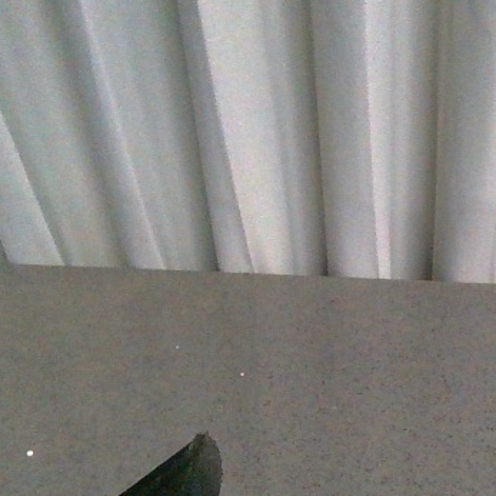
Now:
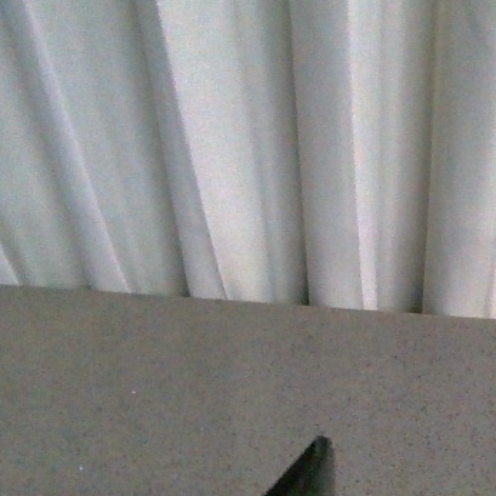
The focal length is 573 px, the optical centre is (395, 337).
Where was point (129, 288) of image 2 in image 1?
[164, 264]
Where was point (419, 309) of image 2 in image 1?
[430, 275]
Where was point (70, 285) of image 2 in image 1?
[110, 263]
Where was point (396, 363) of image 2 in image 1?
[411, 320]
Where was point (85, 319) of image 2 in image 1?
[125, 292]
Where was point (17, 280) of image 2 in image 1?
[62, 262]
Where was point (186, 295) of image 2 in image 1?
[216, 269]
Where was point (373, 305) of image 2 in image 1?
[388, 272]
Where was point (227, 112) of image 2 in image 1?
[255, 97]
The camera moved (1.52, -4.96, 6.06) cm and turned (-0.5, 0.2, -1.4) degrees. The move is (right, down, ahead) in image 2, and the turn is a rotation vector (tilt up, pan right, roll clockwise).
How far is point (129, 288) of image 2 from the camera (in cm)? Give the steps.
In image 1: (164, 264)
Lens distortion: small
With the camera's turn undone = (164, 264) rotated by (0.5, -0.2, 1.4) degrees = (163, 253)
Parallax in y = 253 - 288 = -35 px
Pixels from centre = 253 - 337 = -84 px
Depth = (focal length * move down - pixels from centre * move ahead) / parallax = (573 * (-4.96) - (-84) * 6.06) / (-35) = (-2842.08 - (-509.04)) / (-35) = -2333.04 / (-35) = 66.7 cm
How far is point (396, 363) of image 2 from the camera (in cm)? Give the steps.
In image 1: (411, 320)
Lens distortion: small
With the camera's turn undone = (411, 320) rotated by (0.5, -0.2, 1.4) degrees = (409, 315)
Parallax in y = 315 - 363 = -48 px
Pixels from centre = 315 - 337 = -22 px
Depth = (focal length * move down - pixels from centre * move ahead) / parallax = (573 * (-4.96) - (-22) * 6.06) / (-48) = (-2842.08 - (-133.32)) / (-48) = -2708.76 / (-48) = 56.4 cm
